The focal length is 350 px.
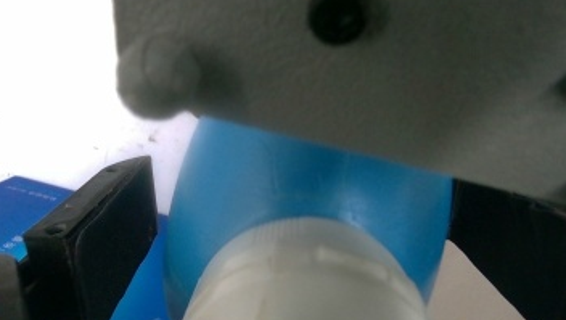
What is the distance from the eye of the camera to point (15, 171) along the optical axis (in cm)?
34.2

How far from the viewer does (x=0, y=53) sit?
1.012ft

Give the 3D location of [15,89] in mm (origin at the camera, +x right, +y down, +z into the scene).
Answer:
(-256, -68, 318)

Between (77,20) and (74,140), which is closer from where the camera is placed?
(77,20)

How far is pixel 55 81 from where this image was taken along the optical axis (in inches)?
12.52

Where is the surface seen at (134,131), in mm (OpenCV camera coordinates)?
(-146, -28, 335)

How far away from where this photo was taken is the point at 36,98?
322 mm

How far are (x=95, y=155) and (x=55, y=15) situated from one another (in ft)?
0.438

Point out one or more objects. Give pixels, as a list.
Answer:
- white cap (304, 287)

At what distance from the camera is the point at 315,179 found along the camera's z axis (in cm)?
6.5

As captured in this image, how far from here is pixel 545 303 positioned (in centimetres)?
7.0

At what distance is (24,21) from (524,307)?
1.300ft

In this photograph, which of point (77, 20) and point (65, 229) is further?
point (77, 20)

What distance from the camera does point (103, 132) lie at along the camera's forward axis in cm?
33.4

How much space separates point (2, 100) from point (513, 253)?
410mm

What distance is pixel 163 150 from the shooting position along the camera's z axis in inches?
13.47

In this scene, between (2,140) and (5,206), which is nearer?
(5,206)

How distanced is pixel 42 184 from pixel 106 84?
12.4 centimetres
